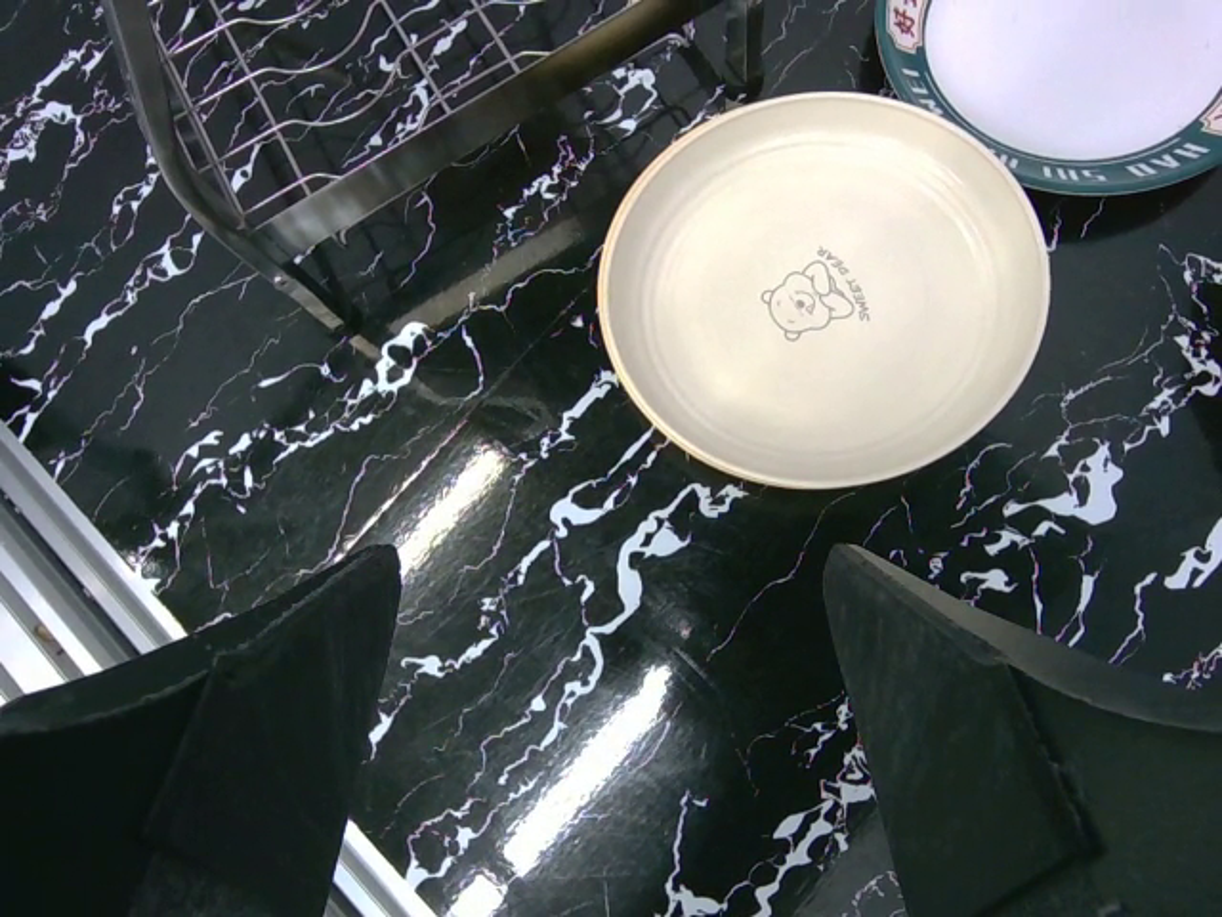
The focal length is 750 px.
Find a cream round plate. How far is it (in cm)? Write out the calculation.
Position in the image: (825, 266)
Endpoints: (608, 344), (1041, 236)
Apparent size = sqrt((1041 - 608)^2 + (344 - 236)^2) = 446 px
True size ≈ 20.0 cm
Depth = focal length * true size / apparent size = 750 * 20.0 / 446 = 33.6 cm
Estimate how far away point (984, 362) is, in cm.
34.0
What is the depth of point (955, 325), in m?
0.353
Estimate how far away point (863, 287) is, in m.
0.369
